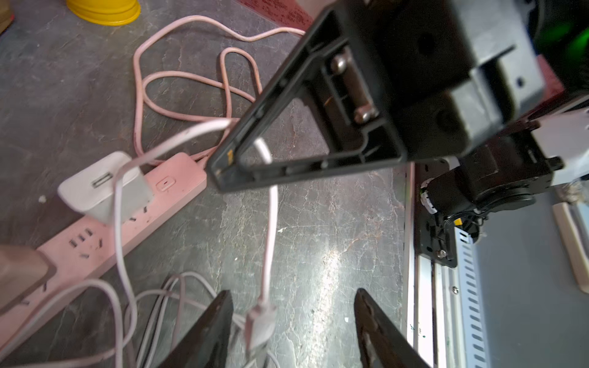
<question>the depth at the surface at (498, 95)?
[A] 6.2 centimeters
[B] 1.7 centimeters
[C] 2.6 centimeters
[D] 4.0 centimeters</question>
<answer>A</answer>
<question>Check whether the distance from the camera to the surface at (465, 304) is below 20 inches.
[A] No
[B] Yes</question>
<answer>B</answer>
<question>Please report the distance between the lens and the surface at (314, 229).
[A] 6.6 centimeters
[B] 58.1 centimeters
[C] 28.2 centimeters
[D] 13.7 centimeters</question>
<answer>C</answer>
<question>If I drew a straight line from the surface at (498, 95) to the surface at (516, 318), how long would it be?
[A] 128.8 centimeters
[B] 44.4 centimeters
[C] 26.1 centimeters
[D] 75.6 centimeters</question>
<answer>B</answer>
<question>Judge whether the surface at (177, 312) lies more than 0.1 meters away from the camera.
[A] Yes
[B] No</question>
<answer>A</answer>
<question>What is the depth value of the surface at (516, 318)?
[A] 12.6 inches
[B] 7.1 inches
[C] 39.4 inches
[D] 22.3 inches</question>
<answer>A</answer>
